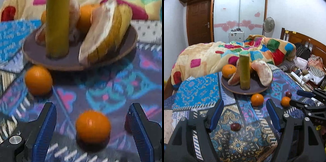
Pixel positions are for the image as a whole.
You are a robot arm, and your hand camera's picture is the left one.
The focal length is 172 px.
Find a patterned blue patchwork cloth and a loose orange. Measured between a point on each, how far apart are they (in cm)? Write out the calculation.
Patterned blue patchwork cloth: at (152, 81), depth ~ 21.7 cm
Loose orange: at (93, 126), depth ~ 14.7 cm
Difference across the image ~ 8.5 cm
Depth difference = 21.7 - 14.7 = 7.0 cm
Total distance = sqrt(difference across the image**2 + depth difference**2) = sqrt(8.5**2 + 7.0**2) = 11.0 cm
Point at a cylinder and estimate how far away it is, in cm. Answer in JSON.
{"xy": [57, 21], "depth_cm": 23.8}
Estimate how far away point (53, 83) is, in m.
0.228
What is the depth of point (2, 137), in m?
0.161
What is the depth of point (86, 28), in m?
0.285
